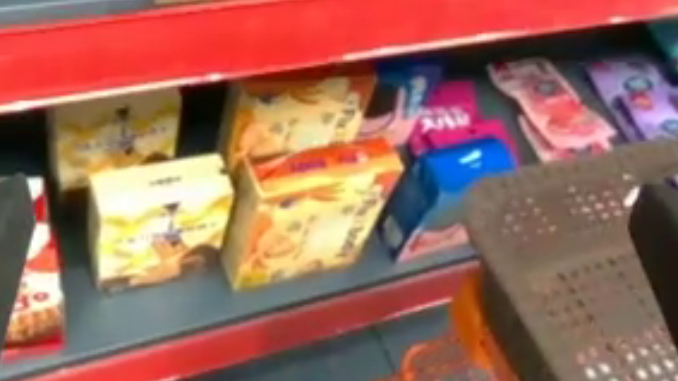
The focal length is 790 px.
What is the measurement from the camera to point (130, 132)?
659 mm

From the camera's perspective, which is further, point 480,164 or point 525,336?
point 480,164

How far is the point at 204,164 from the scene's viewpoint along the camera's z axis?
0.655m

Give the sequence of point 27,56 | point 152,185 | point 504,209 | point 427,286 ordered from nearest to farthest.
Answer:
point 27,56, point 504,209, point 152,185, point 427,286

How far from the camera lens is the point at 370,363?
1164 mm

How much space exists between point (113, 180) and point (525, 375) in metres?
0.359

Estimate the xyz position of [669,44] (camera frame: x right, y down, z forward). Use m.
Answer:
(0.449, -0.201, 1.118)

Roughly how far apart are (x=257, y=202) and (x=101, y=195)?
0.414 feet

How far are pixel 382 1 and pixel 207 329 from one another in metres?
0.399

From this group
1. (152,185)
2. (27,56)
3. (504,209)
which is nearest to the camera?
(27,56)

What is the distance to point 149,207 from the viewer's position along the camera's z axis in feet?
2.039

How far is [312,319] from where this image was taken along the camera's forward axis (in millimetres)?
776

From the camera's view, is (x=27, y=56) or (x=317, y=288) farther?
(x=317, y=288)

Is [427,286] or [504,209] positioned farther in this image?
[427,286]

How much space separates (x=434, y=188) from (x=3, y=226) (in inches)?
25.51

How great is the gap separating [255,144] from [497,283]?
364 millimetres

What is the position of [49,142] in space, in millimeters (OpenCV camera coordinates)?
(-273, -45, 698)

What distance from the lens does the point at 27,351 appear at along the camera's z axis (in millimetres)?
649

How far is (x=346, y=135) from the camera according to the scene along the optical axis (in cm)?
77.2

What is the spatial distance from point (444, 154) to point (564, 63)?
0.411 meters

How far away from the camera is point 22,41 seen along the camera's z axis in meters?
0.332

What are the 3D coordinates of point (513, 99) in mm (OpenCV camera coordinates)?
(213, -115, 1008)

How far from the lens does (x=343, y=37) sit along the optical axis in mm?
422
